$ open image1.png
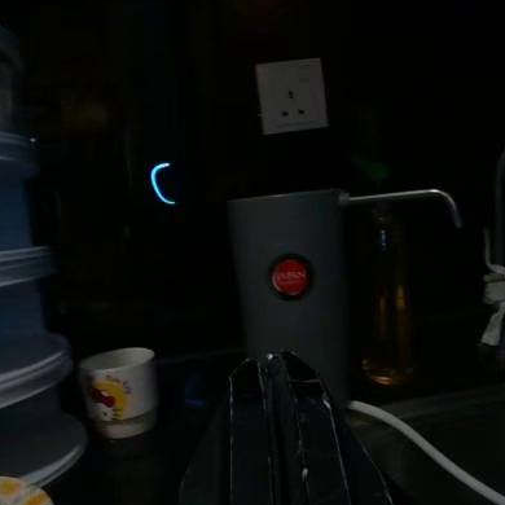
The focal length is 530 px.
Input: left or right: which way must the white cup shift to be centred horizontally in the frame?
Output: Right.
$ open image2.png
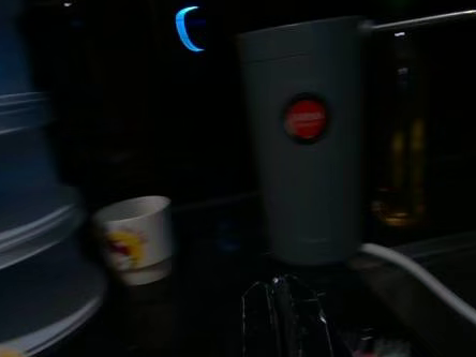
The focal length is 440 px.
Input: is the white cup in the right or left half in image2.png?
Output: Left.
